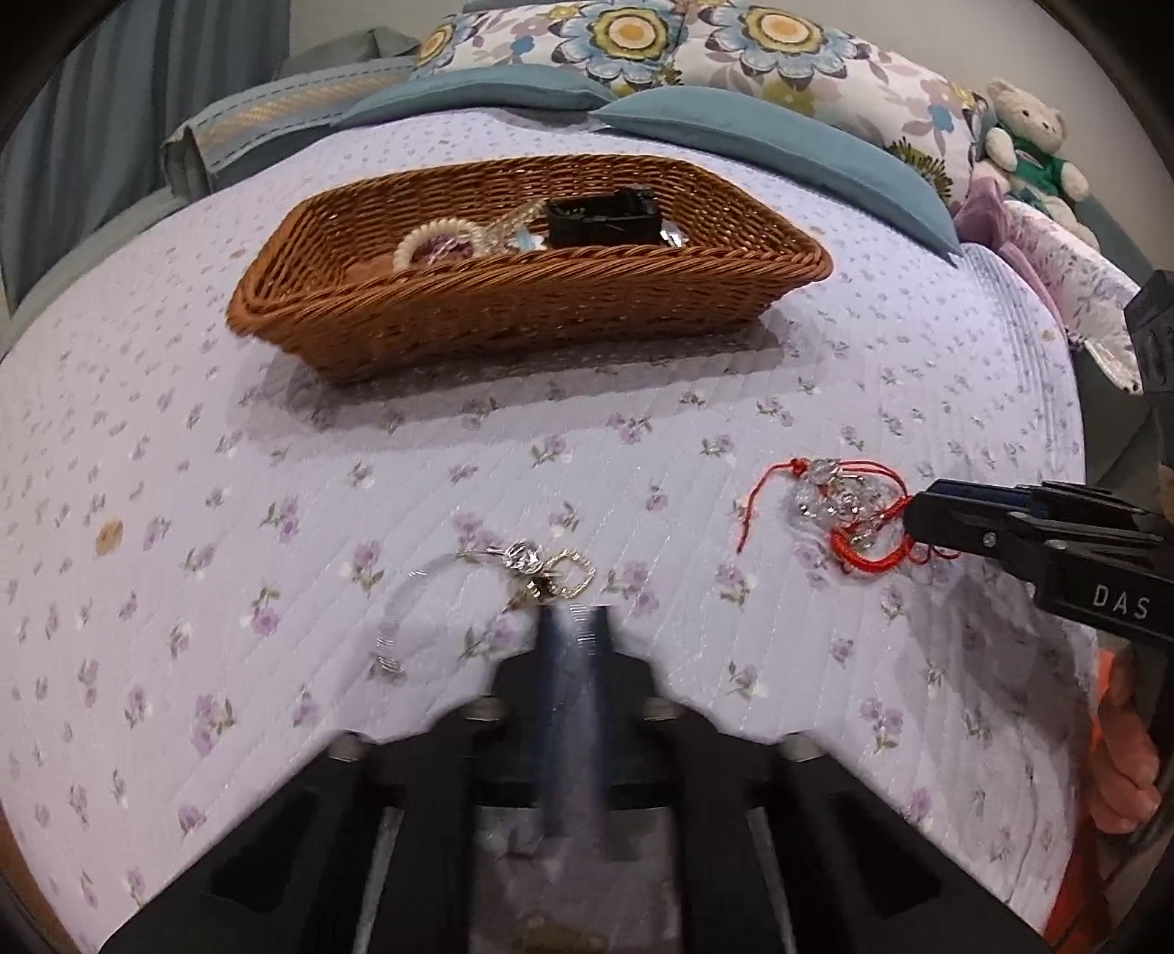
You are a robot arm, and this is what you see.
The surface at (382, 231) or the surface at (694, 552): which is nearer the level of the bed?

The surface at (694, 552).

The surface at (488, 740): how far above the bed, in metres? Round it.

Approx. 0.03 meters.

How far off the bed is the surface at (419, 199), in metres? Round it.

Approx. 0.05 meters.

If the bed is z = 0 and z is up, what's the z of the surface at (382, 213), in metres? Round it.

Approx. 0.04 meters.

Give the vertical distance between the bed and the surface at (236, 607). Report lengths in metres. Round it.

Approx. 0.00 meters.

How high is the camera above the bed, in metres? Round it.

Approx. 0.12 meters.

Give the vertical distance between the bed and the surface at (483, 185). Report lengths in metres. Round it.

Approx. 0.05 meters.

